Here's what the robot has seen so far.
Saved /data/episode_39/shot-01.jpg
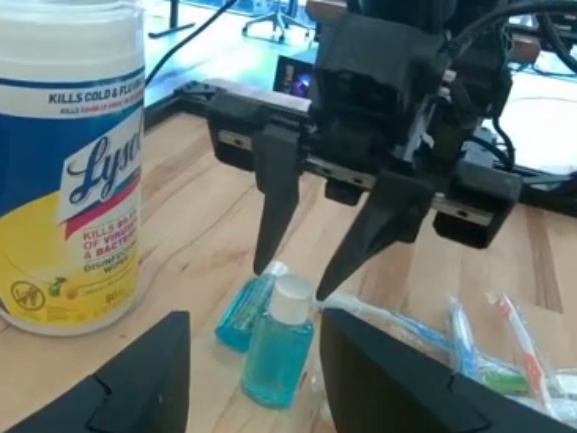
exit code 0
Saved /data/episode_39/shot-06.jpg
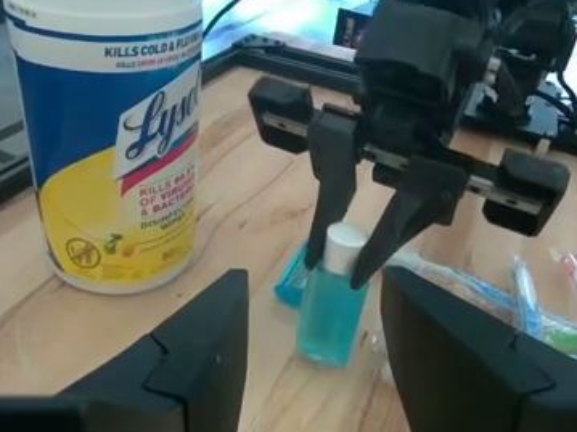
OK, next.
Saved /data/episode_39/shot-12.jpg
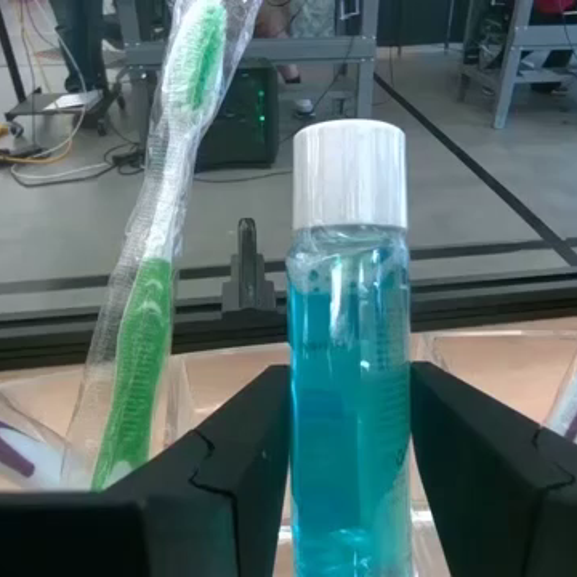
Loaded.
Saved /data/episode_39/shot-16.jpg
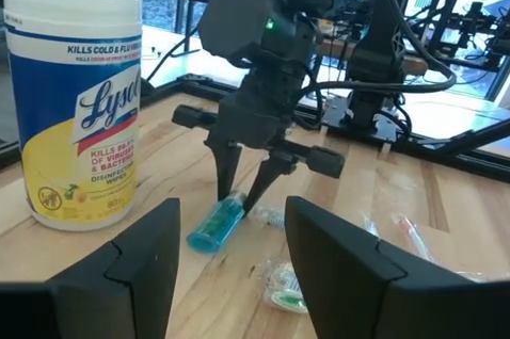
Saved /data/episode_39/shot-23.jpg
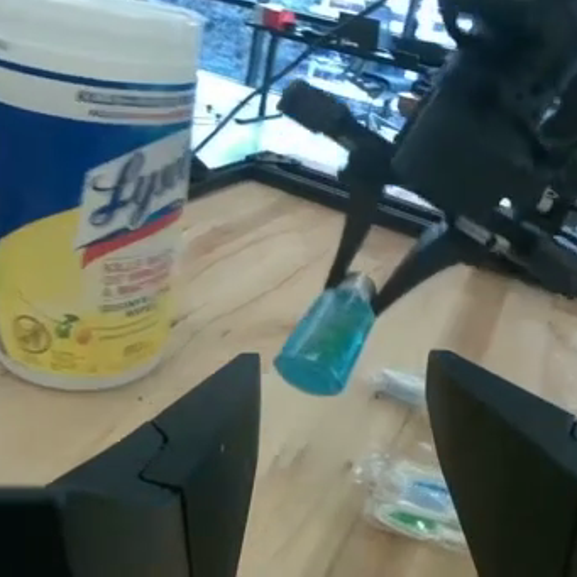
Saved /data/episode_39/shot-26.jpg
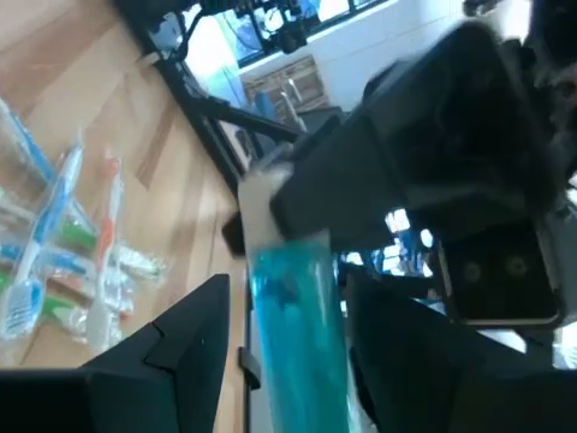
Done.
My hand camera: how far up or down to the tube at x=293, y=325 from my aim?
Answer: Down: 4 millimetres.
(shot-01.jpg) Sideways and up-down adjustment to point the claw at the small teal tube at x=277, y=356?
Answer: Right: 26 millimetres, down: 114 millimetres.
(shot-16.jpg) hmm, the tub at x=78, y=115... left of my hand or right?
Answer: Left.
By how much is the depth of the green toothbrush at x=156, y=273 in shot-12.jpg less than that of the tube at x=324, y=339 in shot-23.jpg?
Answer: 143 millimetres.
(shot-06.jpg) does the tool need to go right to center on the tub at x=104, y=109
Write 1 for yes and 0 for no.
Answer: 0
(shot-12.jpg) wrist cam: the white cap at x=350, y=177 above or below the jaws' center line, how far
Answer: Up: 43 millimetres.
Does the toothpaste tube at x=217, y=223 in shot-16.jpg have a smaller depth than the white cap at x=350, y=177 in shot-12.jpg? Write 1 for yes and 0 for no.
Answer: 0
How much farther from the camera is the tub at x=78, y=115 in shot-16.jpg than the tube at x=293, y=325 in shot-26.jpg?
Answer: 172 millimetres.
